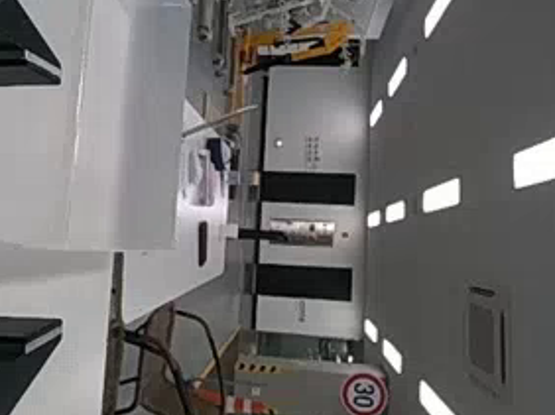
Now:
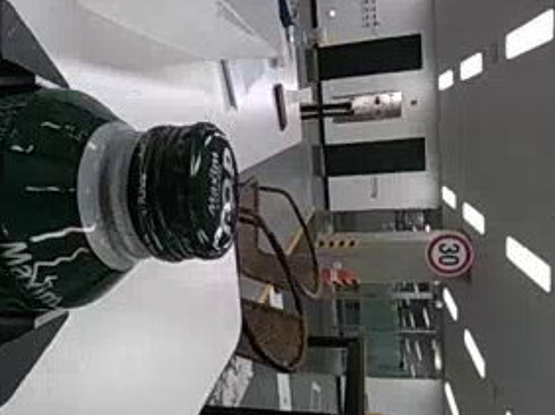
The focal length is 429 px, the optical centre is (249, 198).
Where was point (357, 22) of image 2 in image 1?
[300, 155]
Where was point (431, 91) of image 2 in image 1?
[361, 227]
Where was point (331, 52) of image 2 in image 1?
[275, 177]
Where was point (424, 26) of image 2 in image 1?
[359, 168]
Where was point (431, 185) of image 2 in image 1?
[356, 316]
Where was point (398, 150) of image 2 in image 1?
[327, 277]
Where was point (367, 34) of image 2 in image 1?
[307, 167]
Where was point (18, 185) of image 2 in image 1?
out of view
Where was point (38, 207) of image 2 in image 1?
out of view
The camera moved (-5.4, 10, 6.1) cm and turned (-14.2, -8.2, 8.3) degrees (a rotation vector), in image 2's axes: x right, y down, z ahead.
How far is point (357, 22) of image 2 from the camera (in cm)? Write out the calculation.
Match in image 1: (300, 155)
Lens distortion: small
Without the rotation = (300, 155) rotated by (14.2, 8.2, -8.3) degrees = (353, 27)
Shift in y = 27 - 22 = 5 px, too small to triangulate
Depth by eye ≈ 727.7 cm
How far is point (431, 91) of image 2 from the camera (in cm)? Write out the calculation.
Match in image 1: (361, 227)
Lens distortion: small
Without the rotation = (361, 227) rotated by (14.2, 8.2, -8.3) degrees = (428, 96)
Shift in y = 96 - 91 = 5 px, too small to triangulate
Depth by eye ≈ 730.1 cm
